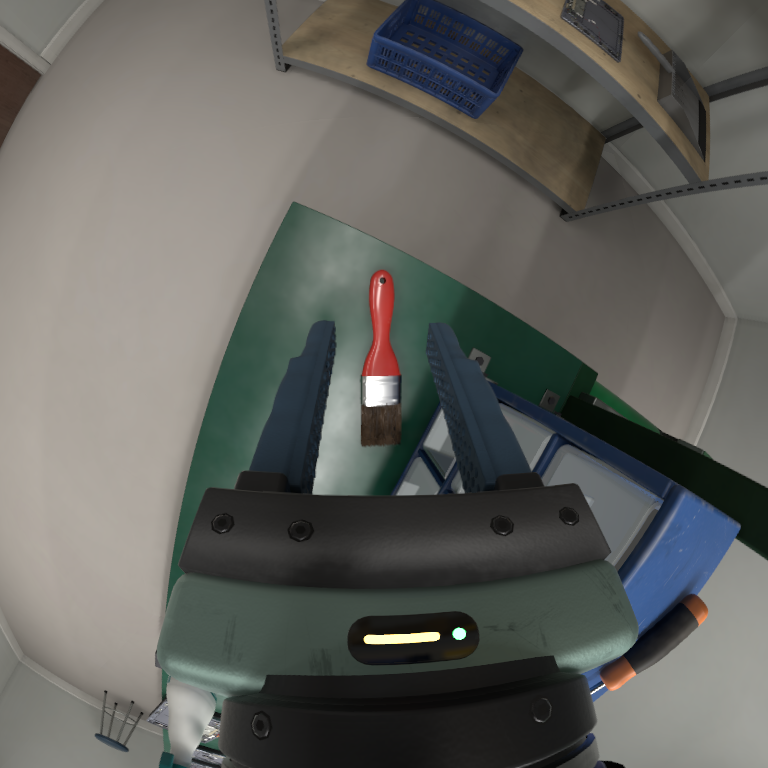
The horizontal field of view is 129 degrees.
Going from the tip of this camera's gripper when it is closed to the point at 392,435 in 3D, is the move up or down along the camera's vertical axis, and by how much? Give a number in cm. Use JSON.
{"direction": "down", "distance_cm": 7.0}

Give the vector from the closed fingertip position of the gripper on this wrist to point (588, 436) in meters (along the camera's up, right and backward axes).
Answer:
(-0.048, 0.098, 0.027)

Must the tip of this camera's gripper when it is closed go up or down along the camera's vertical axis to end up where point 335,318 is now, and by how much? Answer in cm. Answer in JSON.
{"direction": "up", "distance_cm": 3.2}

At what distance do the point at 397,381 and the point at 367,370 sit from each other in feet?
0.092

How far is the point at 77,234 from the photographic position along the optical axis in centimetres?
78.1

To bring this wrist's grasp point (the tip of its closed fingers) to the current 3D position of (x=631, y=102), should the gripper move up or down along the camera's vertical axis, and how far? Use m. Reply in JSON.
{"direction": "up", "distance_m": 0.574}

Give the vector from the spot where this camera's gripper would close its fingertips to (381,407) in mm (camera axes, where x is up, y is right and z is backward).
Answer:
(-44, -1, -131)

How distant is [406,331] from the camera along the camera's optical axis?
0.297 meters

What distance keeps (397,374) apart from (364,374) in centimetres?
2.9

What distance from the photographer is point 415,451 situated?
1.052 feet

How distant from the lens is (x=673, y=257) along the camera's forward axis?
3.927 feet

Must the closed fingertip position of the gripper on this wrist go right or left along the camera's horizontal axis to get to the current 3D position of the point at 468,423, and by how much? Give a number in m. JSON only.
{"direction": "right", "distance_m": 0.026}

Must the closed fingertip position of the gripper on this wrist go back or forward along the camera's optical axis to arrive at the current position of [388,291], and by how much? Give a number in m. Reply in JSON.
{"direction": "forward", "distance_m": 0.110}

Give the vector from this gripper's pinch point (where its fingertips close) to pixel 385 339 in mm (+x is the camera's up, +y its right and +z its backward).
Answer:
(14, 2, -120)

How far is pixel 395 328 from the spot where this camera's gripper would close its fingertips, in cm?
13.2

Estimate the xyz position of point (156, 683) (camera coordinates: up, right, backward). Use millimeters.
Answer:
(-2094, -1591, -1322)

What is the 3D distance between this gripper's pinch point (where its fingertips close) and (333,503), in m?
0.115

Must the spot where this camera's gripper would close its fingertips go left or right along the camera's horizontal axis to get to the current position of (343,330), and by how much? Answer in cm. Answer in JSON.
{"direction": "left", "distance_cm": 3.4}

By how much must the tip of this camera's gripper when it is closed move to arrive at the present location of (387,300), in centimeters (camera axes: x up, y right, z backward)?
(4.6, 0.4, -11.2)

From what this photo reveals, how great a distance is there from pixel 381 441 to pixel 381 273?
0.486ft
